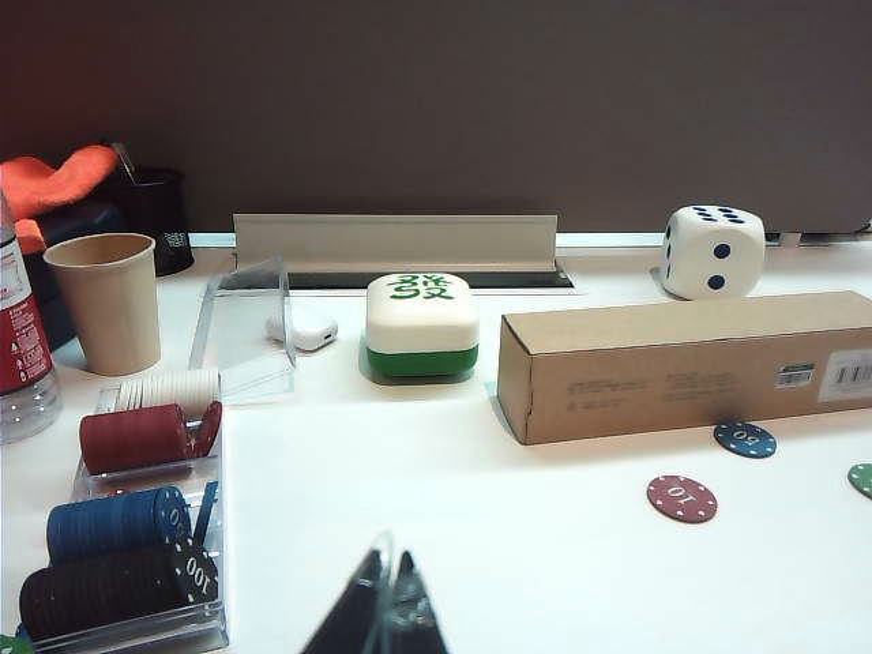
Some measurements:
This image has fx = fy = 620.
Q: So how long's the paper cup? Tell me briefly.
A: I'd guess 0.110 metres.
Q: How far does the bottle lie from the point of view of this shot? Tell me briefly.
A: 0.388 metres, roughly.
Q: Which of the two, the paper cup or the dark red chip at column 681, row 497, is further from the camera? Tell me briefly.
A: The paper cup, by depth.
